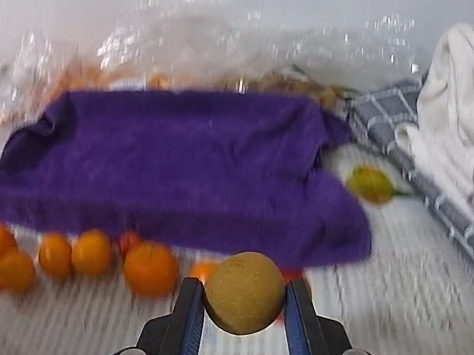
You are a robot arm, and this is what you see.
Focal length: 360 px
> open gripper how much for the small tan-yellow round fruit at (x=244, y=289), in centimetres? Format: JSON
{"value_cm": 2.5}
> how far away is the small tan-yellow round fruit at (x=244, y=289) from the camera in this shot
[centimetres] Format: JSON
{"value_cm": 10.9}
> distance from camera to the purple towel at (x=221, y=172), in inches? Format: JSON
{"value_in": 14.0}
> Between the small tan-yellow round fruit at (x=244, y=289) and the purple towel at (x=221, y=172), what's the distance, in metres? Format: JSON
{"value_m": 0.253}
